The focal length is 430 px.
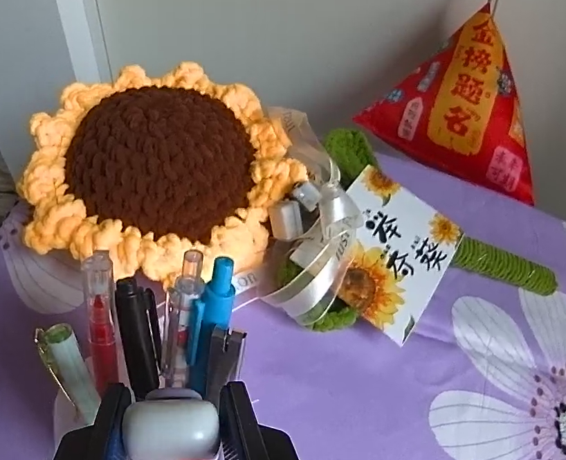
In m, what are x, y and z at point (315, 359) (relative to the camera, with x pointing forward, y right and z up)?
(0.257, 0.022, -0.079)

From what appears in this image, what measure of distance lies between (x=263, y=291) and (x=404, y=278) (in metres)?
0.094

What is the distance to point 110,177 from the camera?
24.6 cm

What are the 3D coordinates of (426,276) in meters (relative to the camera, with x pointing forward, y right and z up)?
(0.279, 0.099, -0.028)

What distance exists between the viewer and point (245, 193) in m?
0.286

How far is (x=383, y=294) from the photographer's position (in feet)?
0.872

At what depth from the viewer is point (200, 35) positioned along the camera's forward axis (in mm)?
543

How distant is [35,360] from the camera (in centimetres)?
22.7

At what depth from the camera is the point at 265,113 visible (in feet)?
1.113

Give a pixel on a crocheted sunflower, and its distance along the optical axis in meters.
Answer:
(156, 167), 0.249 meters

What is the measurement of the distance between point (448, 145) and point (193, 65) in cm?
26.6

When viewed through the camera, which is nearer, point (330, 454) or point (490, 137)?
point (330, 454)

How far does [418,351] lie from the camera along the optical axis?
0.270m

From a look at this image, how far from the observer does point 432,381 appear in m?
0.258

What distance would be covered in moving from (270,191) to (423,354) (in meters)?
0.149

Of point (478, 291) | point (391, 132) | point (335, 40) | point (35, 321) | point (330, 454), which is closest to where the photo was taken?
point (330, 454)

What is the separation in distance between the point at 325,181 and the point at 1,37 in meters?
0.550

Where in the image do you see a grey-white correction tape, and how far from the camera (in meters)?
(171,429), 0.095 meters

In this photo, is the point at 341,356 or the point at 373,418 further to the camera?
the point at 341,356
